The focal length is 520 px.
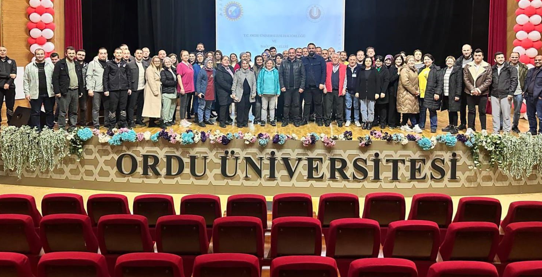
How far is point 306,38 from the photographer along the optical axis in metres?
13.7

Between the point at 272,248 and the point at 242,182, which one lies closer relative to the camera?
the point at 272,248

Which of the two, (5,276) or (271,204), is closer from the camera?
(5,276)

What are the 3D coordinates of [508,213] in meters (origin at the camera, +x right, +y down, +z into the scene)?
(2.11, 0.67, 4.65)

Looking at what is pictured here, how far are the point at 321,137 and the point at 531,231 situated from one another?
3970 mm

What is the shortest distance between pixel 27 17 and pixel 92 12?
1.99 m

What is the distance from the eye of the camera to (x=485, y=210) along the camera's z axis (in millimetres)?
4745

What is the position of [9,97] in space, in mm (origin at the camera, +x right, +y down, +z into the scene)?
(-4563, -717, 9077)

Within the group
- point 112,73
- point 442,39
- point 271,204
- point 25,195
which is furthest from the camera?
point 442,39

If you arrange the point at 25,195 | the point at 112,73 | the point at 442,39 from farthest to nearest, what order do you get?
the point at 442,39, the point at 112,73, the point at 25,195

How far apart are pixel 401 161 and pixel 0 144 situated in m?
5.93

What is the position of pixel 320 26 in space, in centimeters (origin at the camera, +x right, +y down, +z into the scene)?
(130, -293, 1367)

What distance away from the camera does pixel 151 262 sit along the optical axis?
2874mm

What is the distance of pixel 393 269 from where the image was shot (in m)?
2.82

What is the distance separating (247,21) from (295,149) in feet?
23.5

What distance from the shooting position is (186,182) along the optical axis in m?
7.62

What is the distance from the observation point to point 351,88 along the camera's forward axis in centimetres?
955

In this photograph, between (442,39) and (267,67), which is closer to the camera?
(267,67)

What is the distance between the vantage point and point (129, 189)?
770 cm

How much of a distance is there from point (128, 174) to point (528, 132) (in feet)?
19.4

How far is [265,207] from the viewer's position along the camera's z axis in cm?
485

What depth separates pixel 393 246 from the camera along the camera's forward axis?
12.7ft

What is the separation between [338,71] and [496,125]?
2812mm
